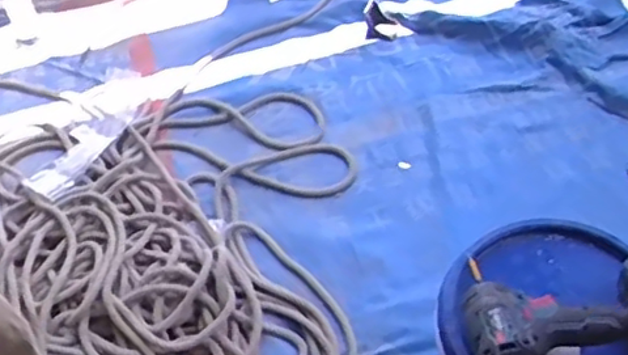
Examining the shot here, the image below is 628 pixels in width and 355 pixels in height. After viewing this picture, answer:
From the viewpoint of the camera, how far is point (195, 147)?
136.5 cm

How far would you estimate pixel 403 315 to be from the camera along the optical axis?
1080 mm

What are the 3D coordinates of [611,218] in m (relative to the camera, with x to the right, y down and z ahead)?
(0.465, 0.063, 1.147)

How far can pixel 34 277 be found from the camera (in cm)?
117.7

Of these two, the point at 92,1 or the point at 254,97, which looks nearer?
the point at 254,97

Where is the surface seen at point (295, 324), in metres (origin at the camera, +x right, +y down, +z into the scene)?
(-0.028, 0.216, 1.105)

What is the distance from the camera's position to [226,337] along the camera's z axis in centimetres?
107.9

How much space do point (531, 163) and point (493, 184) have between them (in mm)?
70

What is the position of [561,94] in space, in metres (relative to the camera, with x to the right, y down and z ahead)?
(0.436, -0.145, 1.293)

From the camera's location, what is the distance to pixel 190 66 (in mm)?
1481

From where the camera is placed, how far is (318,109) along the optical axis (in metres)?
1.383

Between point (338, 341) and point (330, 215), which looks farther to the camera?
point (330, 215)

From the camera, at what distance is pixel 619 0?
139.5cm

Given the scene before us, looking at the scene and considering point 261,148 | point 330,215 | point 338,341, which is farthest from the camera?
point 261,148

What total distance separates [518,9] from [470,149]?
1.140ft

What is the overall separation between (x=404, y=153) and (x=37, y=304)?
63.2cm

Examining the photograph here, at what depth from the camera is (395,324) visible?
3.520ft

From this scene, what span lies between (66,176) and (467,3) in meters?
0.850

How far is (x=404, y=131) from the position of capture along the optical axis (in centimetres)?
130.8

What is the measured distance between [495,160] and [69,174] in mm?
733

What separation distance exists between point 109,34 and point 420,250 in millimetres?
826

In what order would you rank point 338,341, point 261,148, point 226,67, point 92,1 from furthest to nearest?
point 92,1, point 226,67, point 261,148, point 338,341

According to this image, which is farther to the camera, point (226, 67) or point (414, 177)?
point (226, 67)
